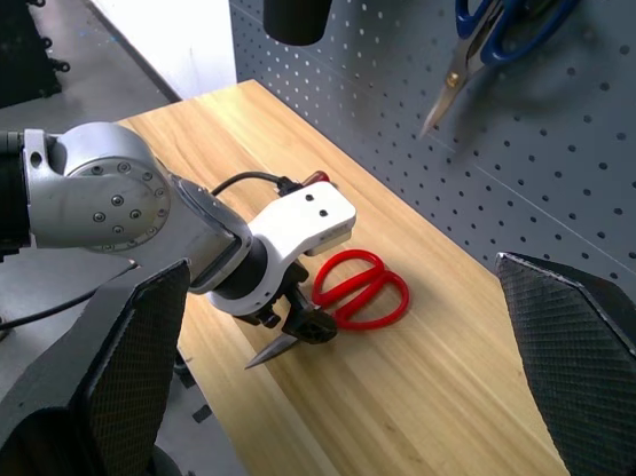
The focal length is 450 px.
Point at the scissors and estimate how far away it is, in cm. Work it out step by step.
Position in the image: (376, 276)
Edges: (327, 260), (390, 323)
Apparent size = √((390 − 327)² + (323 − 260)²) = 89 px
Real size ≈ 9.1 cm
Distance from the camera = focal length × real size / apparent size = 450 × 9.1 / 89 = 46.0 cm
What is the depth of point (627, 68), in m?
0.282
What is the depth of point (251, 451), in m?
0.340
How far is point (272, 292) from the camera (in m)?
0.330
